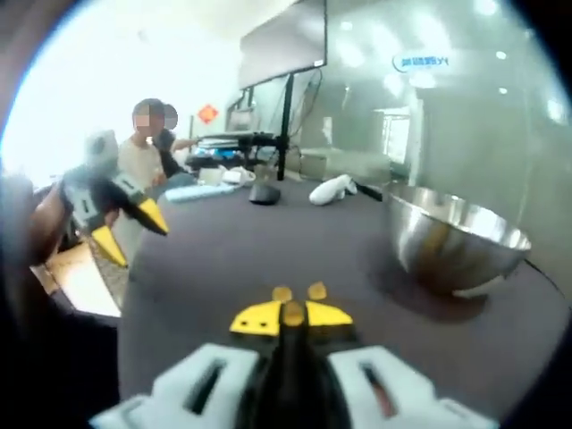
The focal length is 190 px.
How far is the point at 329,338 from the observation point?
6.8 cm

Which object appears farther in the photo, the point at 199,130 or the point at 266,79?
the point at 199,130

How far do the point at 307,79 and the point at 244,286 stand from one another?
1.208 meters

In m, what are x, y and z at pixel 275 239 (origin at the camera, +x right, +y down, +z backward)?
(-0.024, 0.031, -0.253)

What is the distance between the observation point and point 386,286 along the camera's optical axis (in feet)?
0.561

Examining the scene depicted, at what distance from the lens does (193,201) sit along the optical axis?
367 mm

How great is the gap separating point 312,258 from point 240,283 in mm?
89

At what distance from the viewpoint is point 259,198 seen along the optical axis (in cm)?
37.8

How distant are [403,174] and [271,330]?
702 mm

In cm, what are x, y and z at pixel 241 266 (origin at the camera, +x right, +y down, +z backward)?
(-5.4, 5.3, -18.8)

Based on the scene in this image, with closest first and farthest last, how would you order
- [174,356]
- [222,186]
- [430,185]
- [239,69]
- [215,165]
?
[174,356]
[222,186]
[430,185]
[239,69]
[215,165]

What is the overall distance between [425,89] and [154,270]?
821 millimetres

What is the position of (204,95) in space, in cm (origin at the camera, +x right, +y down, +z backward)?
(-176.7, -240.5, -284.8)

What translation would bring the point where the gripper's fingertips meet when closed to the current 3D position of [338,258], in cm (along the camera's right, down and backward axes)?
(4.3, -0.4, -9.1)

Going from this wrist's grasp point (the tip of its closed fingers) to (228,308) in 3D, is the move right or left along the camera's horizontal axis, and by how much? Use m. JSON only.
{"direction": "left", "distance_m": 0.064}

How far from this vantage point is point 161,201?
13.74 inches

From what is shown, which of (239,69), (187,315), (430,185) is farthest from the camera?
(239,69)

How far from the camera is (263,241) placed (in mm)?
242

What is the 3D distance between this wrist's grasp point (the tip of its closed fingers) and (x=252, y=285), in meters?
0.061

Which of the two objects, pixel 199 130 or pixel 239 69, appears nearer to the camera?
pixel 239 69

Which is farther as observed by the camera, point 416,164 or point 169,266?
point 416,164

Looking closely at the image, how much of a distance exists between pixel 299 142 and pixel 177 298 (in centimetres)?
117.1

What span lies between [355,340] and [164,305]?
5.77 inches

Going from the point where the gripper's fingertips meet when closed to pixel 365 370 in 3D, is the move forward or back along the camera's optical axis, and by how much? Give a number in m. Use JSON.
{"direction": "back", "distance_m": 0.083}

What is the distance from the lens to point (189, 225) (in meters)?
0.260

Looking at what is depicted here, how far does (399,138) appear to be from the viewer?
0.575 meters

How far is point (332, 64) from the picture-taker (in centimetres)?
74.3
